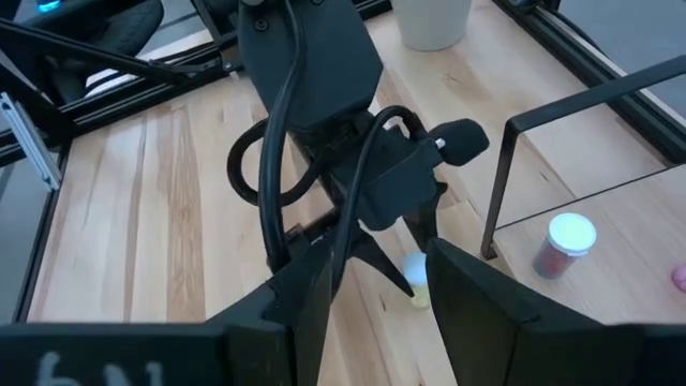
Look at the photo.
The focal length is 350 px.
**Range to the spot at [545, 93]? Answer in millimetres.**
412

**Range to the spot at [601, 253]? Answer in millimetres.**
263

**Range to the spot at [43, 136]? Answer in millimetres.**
569

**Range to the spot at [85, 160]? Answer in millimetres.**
557

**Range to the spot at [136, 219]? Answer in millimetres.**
459

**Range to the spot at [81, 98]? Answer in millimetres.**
619

